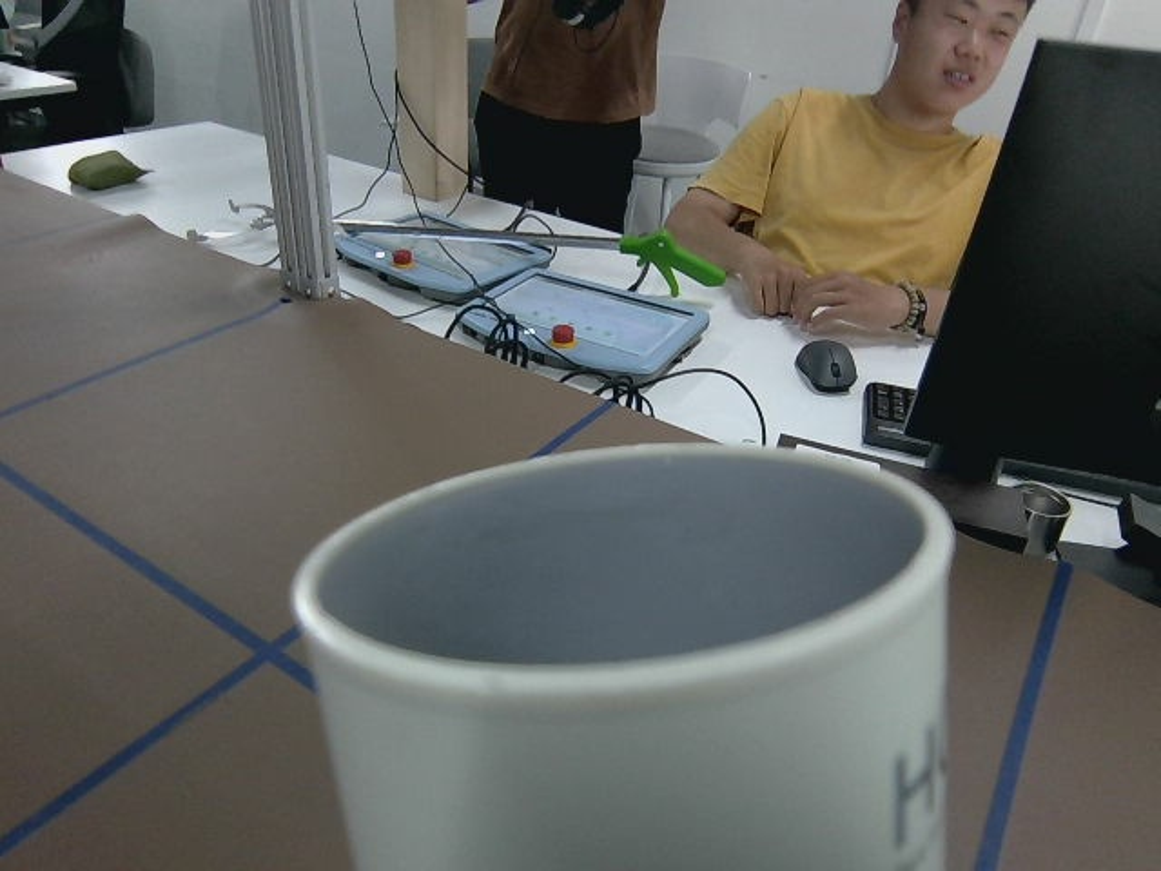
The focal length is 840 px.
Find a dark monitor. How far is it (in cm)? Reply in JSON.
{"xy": [1071, 271], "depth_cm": 61.5}
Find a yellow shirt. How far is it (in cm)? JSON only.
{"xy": [853, 184], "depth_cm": 138.4}
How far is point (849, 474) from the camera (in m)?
0.131
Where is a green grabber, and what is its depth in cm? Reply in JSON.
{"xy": [664, 256], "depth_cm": 123.5}
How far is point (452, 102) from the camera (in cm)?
157.4
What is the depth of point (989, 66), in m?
1.264
